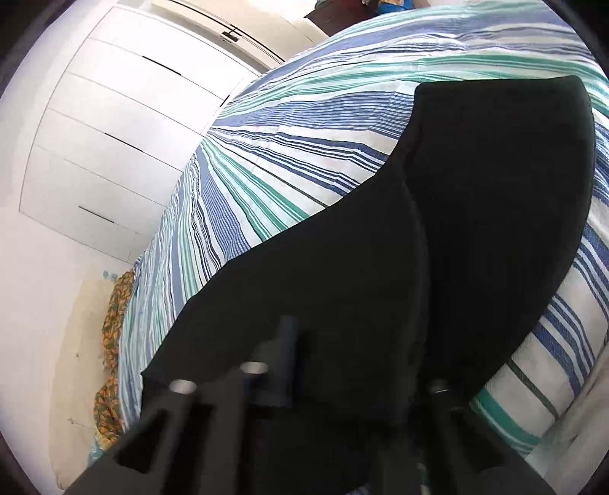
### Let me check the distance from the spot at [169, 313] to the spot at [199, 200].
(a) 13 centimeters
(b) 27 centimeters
(b)

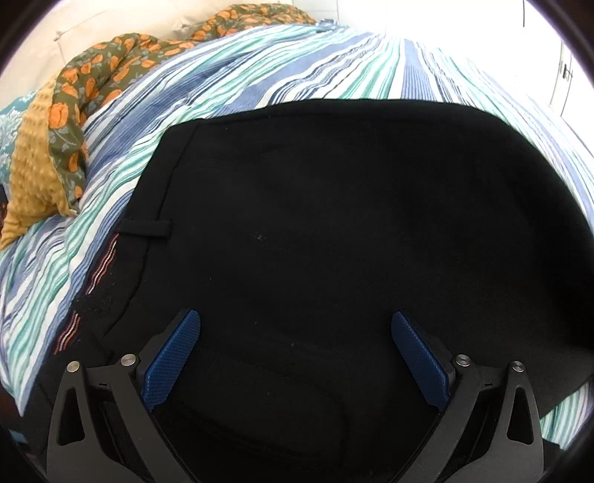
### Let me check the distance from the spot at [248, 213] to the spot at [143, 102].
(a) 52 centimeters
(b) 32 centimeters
(b)

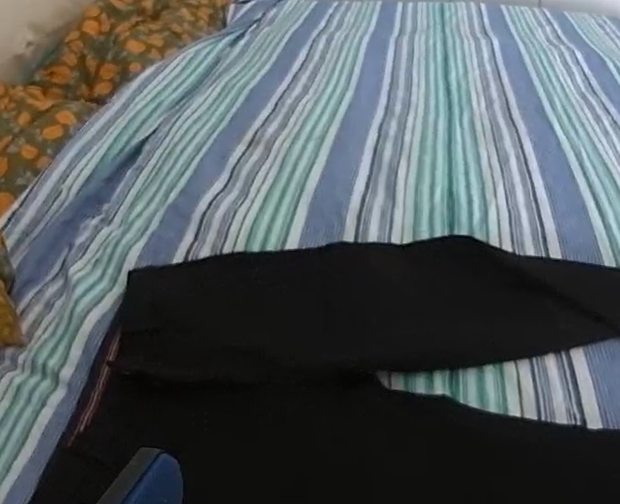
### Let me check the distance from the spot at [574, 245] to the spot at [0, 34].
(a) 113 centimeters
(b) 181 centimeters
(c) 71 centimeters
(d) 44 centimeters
(a)

